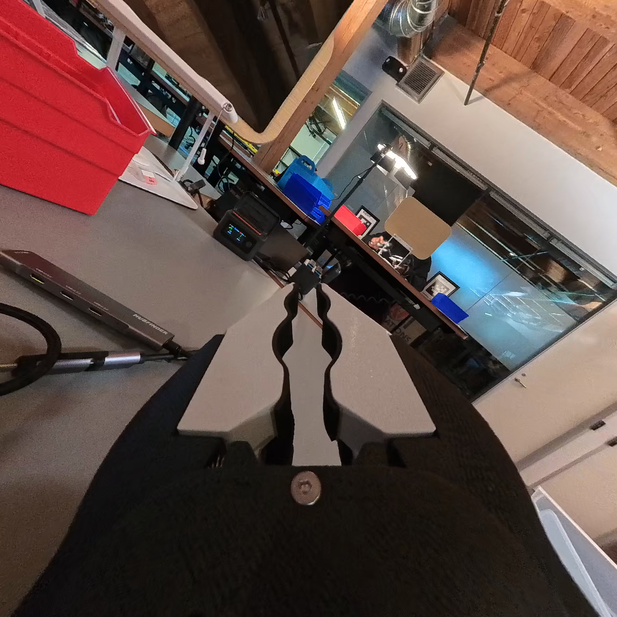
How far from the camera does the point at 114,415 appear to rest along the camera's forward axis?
0.453 ft

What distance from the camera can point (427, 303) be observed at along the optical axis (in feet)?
5.028

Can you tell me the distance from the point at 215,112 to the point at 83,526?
50.7 centimetres

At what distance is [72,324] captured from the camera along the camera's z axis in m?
0.160

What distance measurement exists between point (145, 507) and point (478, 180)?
4.251 metres

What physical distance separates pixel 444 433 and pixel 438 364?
4183mm

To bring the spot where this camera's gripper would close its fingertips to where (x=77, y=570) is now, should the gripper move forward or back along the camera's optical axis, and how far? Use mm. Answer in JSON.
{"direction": "back", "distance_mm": 110}

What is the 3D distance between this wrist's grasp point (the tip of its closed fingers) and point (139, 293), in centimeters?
15.7

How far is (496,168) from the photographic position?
3.165 meters

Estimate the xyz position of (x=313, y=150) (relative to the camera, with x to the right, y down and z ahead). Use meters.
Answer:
(0.080, -2.388, 3.905)

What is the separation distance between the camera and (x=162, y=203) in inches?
15.36

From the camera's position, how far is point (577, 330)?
10.107ft

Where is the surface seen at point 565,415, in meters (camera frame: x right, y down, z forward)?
(3.207, 1.336, 3.227)

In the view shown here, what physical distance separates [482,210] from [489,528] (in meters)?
4.159

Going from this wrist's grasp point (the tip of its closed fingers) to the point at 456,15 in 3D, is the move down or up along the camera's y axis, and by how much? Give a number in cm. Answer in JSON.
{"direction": "up", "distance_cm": 338.9}

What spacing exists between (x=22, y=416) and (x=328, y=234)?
172.7 centimetres

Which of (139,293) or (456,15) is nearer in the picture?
(139,293)

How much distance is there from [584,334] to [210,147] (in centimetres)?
443.2

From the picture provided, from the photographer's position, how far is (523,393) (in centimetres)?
335.4

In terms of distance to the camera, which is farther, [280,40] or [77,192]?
[280,40]

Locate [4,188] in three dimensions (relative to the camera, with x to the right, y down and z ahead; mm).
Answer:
(-239, -94, 204)

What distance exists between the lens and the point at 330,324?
4.02 inches

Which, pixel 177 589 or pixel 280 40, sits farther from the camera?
pixel 280 40

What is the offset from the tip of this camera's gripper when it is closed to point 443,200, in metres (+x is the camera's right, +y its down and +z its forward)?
(0.734, -0.573, 1.256)

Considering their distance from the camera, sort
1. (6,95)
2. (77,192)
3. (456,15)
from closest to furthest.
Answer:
(6,95)
(77,192)
(456,15)

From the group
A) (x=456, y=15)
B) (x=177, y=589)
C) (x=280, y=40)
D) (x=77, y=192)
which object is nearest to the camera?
(x=177, y=589)

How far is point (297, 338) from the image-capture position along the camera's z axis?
1.184 feet
